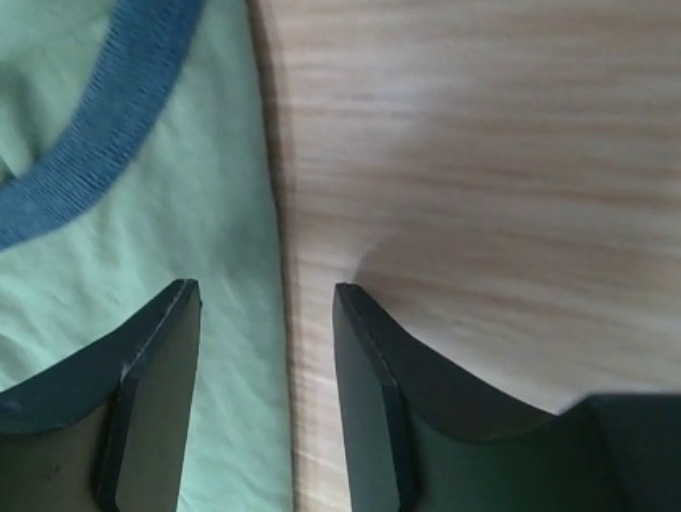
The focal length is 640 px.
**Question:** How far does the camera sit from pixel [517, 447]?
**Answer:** about 0.047 metres

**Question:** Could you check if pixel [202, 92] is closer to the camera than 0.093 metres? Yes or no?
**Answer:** no

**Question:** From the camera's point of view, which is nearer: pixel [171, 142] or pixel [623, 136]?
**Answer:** pixel [623, 136]

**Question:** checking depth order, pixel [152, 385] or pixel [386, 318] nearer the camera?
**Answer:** pixel [152, 385]

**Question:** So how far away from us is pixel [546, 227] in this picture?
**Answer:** about 0.119 metres

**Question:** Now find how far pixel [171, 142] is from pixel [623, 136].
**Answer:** about 0.089 metres

